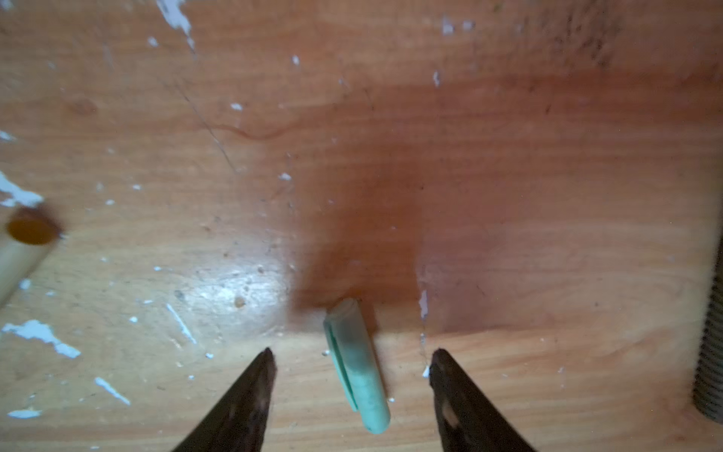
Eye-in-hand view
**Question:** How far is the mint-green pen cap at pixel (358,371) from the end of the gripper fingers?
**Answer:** 0.013 m.

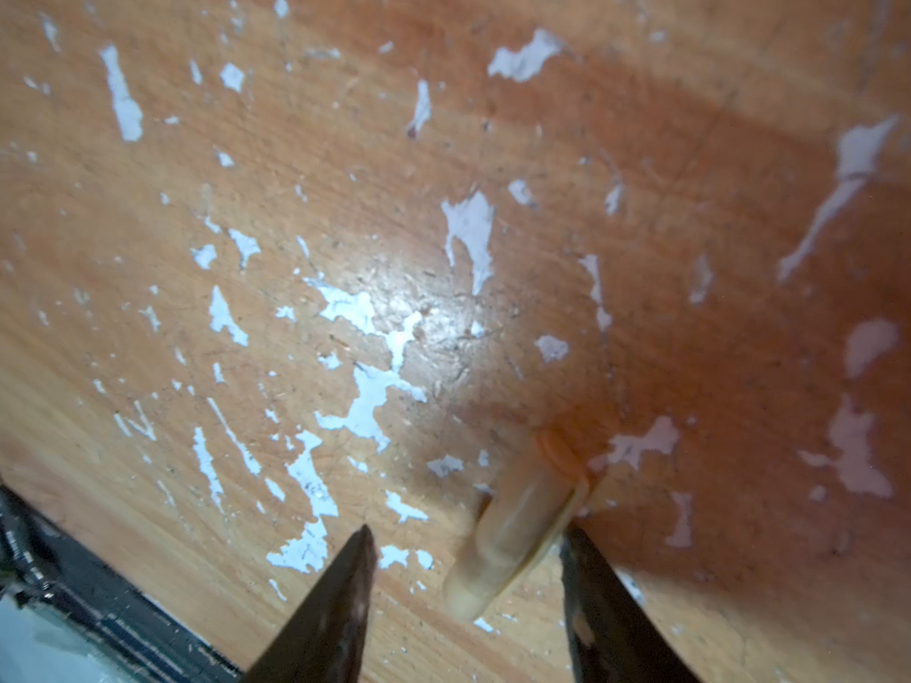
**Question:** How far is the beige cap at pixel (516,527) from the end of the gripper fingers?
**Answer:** 0.015 m.

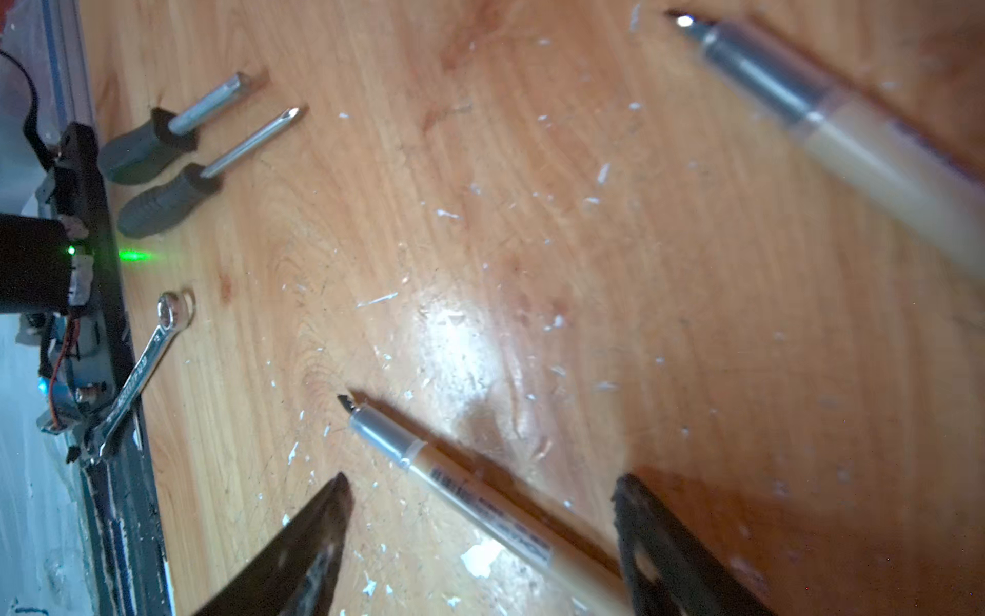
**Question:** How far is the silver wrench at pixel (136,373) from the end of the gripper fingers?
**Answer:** 0.256 m.

